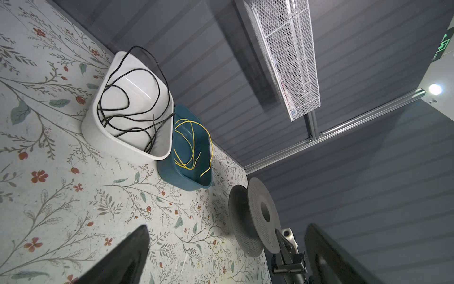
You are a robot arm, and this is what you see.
Input: Would a 0.1 m advance of the TCP along its approach vector fall short of the teal bin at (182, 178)?
a) Yes b) No
Output: a
Input: In this wrist-cam shot, is the teal bin on the left or the right side of the fingers?
a) left b) right
Output: a
